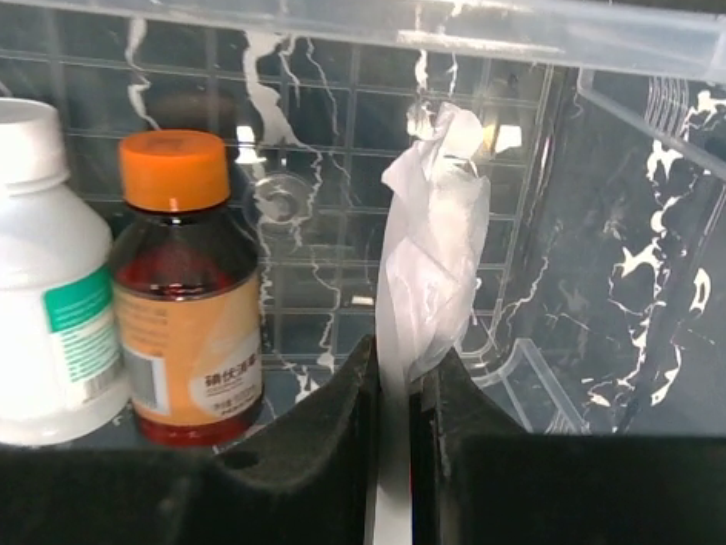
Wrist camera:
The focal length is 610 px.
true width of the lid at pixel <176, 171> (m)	0.03
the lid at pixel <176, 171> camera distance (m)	0.16
